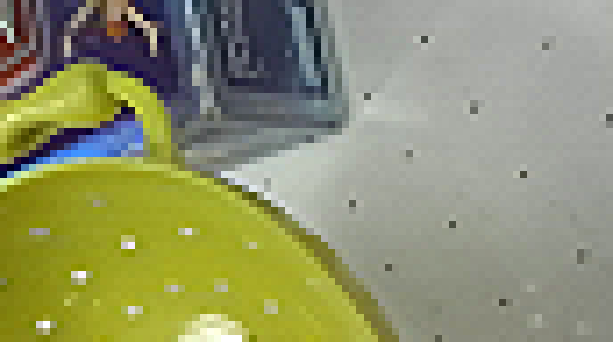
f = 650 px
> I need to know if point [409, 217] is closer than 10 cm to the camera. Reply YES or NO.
NO
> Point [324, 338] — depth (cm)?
14.2 cm
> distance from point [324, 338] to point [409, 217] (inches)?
2.3 in
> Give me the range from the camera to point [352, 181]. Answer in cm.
19.9 cm
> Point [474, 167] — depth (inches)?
6.9 in
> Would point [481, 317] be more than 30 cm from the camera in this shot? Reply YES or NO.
NO
